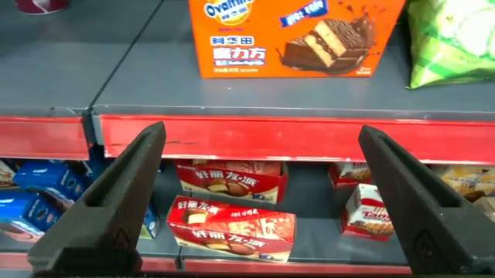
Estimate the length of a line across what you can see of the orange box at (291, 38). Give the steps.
Physical size ≈ 17.8 cm
Edge pixels: (195, 38), (387, 38)
Size in pixels = 387 - 195 = 192 px
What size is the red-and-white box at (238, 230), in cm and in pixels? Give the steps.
Physical size ≈ 24.3 cm
Edge pixels: (167, 219), (294, 239)
Size in pixels = sqrt((294 - 167)^2 + (239 - 219)^2) = 129 px
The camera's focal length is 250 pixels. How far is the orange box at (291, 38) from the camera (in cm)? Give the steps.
Depth = focal length * physical size / size in pixels = 250 * 17.8 / 192 = 23.2 cm
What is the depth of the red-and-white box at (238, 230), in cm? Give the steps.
Depth = focal length * physical size / size in pixels = 250 * 24.3 / 129 = 47.1 cm
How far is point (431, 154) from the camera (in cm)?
23.8
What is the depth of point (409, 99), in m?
0.240
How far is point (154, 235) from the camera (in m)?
0.574
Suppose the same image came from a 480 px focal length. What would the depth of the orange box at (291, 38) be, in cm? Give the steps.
Depth = focal length * physical size / size in pixels = 480 * 17.8 / 192 = 44.5 cm
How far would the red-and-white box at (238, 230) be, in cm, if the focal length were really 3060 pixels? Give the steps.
Depth = focal length * physical size / size in pixels = 3060 * 24.3 / 129 = 576.4 cm
